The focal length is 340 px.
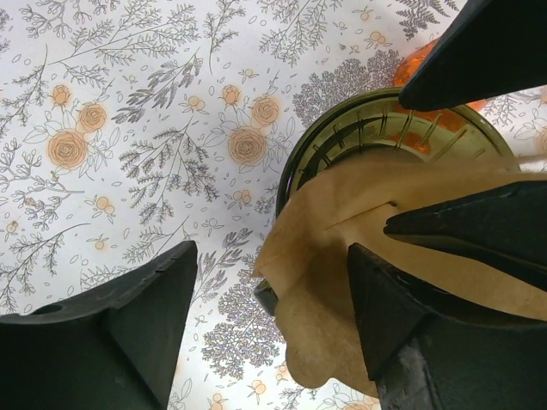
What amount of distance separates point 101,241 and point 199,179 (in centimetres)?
11.7

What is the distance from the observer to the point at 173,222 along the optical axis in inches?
13.37

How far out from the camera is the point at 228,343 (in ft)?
1.106

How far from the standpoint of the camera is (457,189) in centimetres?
13.3

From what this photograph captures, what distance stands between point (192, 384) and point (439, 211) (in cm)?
33.0

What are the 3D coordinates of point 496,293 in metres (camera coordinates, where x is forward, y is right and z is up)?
(0.145, 0.098, -0.039)

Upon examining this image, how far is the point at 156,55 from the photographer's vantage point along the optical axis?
34.5cm

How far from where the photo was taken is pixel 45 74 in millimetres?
341

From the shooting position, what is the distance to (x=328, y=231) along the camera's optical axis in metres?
0.144

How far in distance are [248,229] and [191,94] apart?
0.152 meters

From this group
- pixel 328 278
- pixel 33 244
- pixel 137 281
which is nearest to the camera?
pixel 137 281

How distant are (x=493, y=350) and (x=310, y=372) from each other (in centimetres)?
7.6

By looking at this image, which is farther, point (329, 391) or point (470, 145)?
point (329, 391)

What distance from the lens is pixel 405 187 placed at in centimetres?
14.0

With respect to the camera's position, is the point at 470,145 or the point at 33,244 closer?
the point at 470,145

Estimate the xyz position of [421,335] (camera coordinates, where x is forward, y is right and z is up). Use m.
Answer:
(0.076, 0.034, -0.030)

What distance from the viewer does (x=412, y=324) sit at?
0.266 ft

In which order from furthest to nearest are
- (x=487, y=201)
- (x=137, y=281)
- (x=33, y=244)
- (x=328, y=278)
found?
(x=33, y=244) → (x=328, y=278) → (x=137, y=281) → (x=487, y=201)

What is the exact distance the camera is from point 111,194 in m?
0.339

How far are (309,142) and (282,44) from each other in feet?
0.795

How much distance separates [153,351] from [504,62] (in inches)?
5.51

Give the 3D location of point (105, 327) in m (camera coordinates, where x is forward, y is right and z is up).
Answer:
(0.071, -0.036, -0.026)
